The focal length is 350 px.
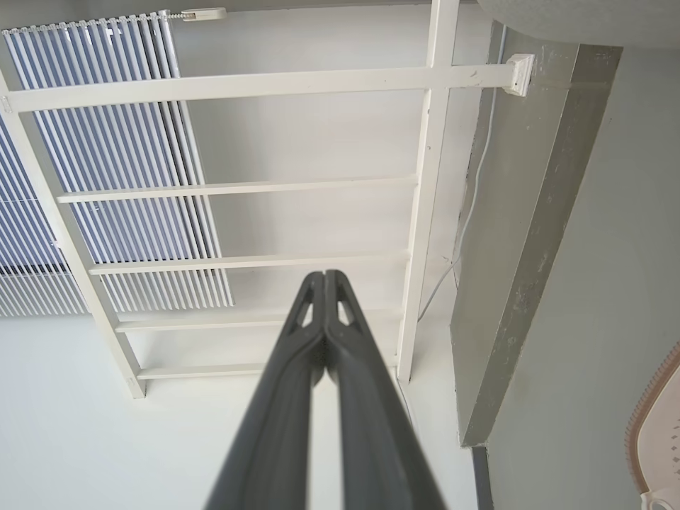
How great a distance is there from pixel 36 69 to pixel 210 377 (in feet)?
3.13

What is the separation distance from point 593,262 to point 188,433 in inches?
45.39

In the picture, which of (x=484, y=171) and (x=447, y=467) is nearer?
(x=484, y=171)

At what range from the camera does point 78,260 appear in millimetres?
805

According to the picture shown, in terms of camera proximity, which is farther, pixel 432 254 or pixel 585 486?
pixel 432 254

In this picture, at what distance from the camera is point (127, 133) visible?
2.487 ft

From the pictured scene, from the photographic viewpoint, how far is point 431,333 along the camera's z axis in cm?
115.0

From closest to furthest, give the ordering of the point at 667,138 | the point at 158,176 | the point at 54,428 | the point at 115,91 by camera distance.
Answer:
the point at 667,138 → the point at 115,91 → the point at 158,176 → the point at 54,428

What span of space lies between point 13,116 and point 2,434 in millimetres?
1058

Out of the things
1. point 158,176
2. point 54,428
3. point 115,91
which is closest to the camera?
point 115,91

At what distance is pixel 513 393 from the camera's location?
0.93 m

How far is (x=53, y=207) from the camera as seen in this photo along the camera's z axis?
729 millimetres

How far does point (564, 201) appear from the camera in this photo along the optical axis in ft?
2.18

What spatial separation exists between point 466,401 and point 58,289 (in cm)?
137.8

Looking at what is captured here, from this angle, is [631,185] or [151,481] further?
[151,481]

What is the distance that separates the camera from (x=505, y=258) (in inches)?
31.19

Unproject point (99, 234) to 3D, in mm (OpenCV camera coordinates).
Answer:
(-639, -53, 868)

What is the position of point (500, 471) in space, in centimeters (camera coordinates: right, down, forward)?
(45.3, 61.4, 100.3)

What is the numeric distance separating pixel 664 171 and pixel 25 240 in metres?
1.55

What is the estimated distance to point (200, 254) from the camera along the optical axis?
3.061ft

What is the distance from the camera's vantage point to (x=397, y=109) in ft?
3.05

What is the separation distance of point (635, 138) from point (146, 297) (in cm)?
116.9

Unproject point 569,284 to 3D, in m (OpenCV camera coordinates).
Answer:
(0.443, 0.057, 0.696)
